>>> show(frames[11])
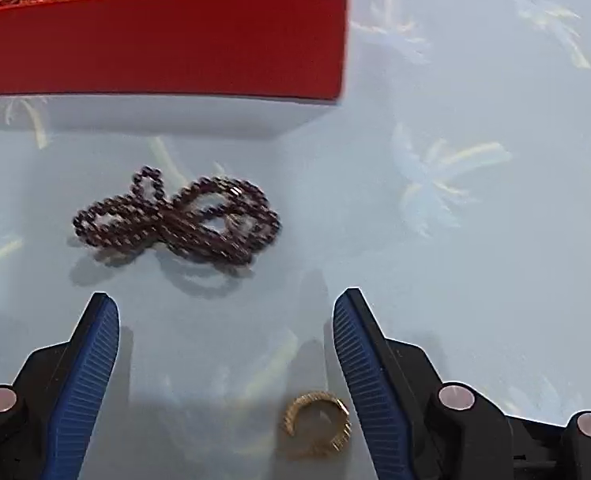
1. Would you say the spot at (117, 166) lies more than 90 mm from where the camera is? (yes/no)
yes
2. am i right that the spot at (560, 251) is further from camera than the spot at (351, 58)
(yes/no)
no
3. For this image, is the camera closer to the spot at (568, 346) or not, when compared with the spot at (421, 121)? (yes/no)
yes
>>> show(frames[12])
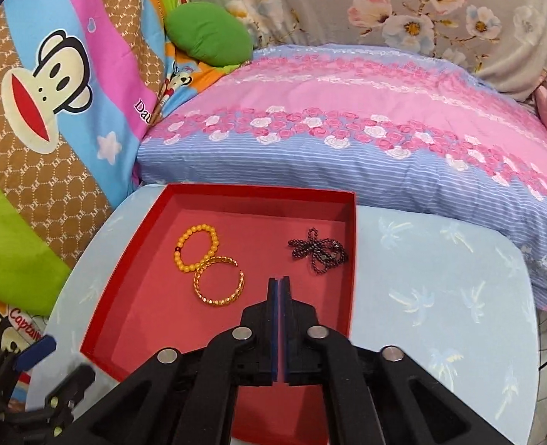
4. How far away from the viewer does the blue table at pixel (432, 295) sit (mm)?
196
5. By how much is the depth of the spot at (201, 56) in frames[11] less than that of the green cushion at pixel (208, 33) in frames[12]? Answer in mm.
412
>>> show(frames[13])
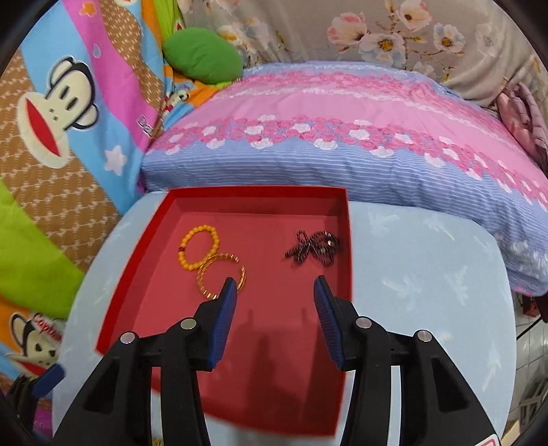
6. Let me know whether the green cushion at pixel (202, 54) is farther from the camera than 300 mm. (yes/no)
yes
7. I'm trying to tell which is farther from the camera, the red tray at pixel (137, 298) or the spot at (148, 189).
spot at (148, 189)
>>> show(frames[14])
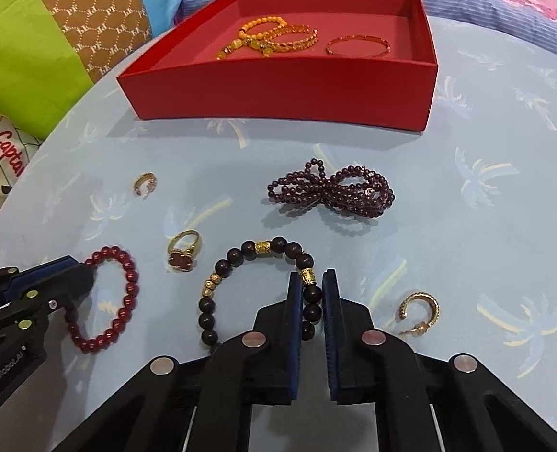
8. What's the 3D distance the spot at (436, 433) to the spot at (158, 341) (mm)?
130
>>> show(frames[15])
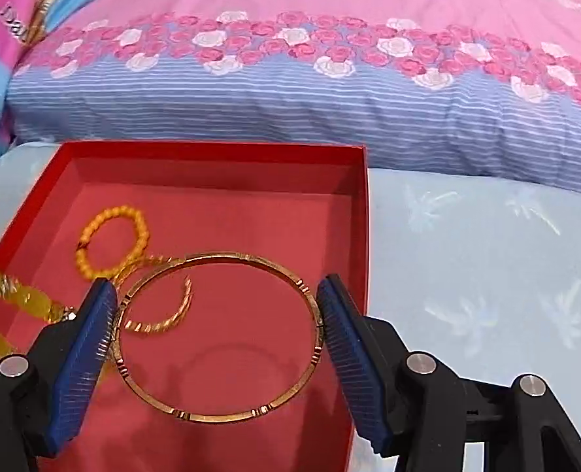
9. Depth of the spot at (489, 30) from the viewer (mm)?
384
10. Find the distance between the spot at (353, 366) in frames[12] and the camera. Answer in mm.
57
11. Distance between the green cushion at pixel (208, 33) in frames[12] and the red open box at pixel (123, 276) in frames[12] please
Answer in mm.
758
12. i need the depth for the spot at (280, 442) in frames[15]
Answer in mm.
201
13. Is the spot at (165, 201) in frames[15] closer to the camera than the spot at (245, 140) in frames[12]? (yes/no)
yes
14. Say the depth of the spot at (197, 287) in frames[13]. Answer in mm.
227
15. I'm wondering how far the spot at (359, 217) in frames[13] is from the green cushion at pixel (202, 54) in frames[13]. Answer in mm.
759
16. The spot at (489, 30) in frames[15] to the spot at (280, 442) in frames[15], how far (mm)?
452
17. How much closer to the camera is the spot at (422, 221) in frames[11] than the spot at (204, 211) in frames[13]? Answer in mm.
142
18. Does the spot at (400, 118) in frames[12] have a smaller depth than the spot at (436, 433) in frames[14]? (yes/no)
no
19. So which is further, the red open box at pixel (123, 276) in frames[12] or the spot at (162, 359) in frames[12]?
red open box at pixel (123, 276) in frames[12]
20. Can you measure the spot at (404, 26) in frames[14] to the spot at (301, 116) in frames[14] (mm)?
210
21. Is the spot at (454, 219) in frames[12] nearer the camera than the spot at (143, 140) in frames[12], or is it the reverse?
spot at (454, 219) in frames[12]
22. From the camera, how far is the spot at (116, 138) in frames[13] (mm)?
310
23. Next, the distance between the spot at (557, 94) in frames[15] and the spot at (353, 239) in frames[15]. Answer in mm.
258
